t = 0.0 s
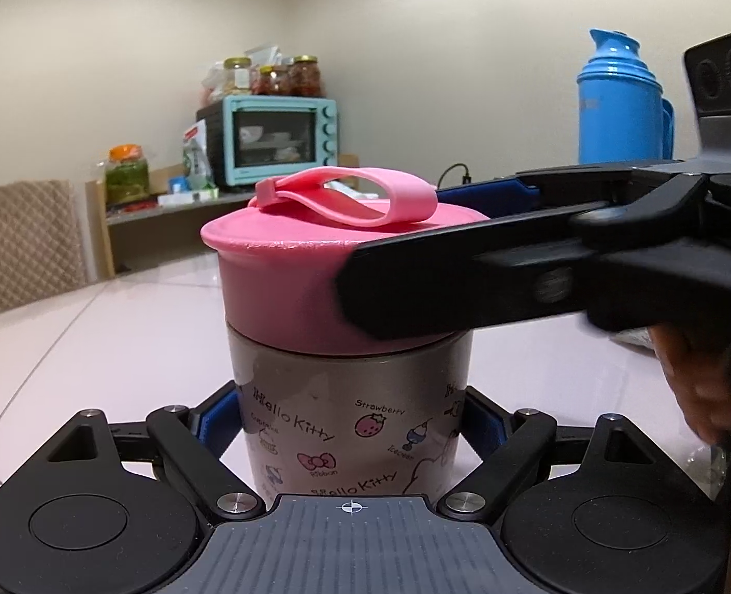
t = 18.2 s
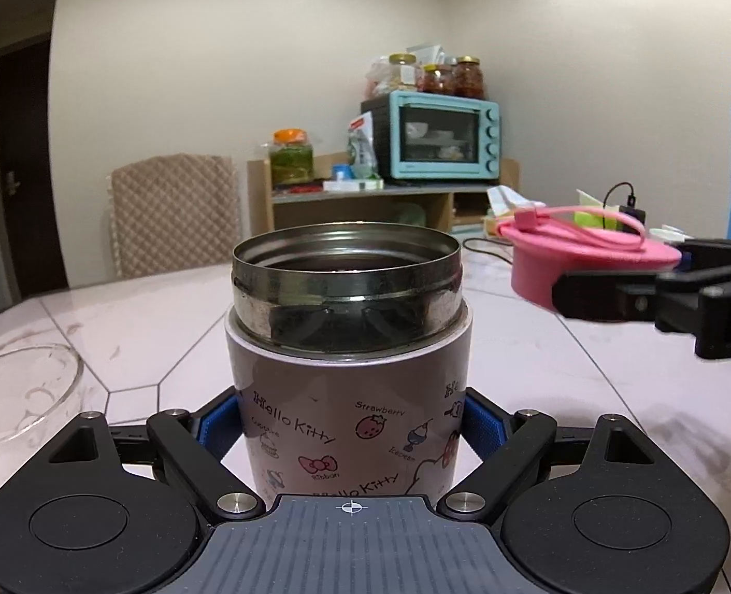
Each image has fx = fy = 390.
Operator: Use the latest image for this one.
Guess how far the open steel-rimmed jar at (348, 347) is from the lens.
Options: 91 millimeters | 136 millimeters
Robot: 91 millimeters
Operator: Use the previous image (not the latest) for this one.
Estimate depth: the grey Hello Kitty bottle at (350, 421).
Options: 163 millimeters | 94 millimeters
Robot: 94 millimeters
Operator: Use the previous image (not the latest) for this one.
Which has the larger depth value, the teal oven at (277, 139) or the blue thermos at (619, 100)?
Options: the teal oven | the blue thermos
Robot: the teal oven
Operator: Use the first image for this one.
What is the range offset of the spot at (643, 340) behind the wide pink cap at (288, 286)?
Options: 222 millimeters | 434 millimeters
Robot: 222 millimeters
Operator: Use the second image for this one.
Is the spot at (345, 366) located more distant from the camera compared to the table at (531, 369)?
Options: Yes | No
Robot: No
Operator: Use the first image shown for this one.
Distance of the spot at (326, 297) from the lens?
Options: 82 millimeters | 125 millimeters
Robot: 82 millimeters
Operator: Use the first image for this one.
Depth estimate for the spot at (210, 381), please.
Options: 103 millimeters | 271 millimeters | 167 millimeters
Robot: 271 millimeters
